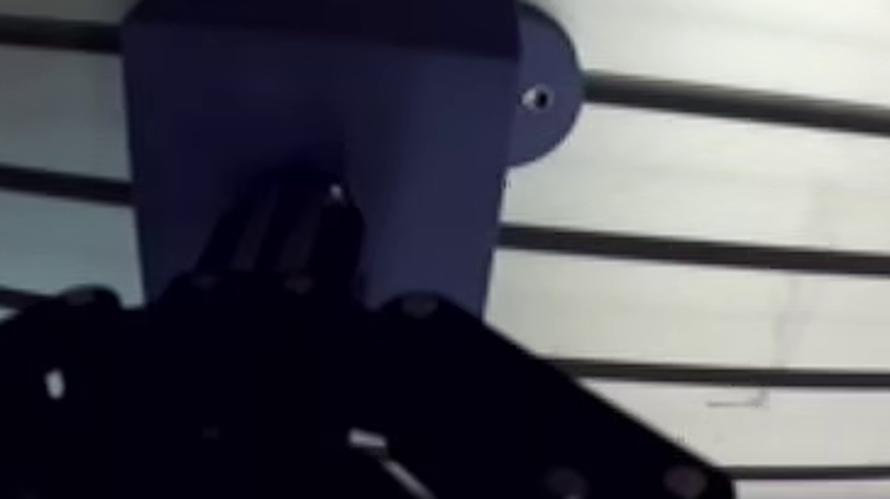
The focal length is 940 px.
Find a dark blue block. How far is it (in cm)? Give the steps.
Location: (319, 37)
Edge pixels: (129, 104), (512, 124)
Apparent size = √((512 − 129)² + (124 − 104)²) = 384 px
True size ≈ 7.3 cm
Distance = focal length × true size / apparent size = 940 × 7.3 / 384 = 17.9 cm
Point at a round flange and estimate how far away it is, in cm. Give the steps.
Location: (548, 67)
Edge pixels: (544, 155), (553, 20)
Apparent size = √((553 − 544)² + (155 − 20)²) = 135 px
True size ≈ 3.5 cm
Distance = focal length × true size / apparent size = 940 × 3.5 / 135 = 24.4 cm
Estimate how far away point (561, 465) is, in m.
0.098
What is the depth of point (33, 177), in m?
0.269
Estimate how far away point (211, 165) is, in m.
0.178
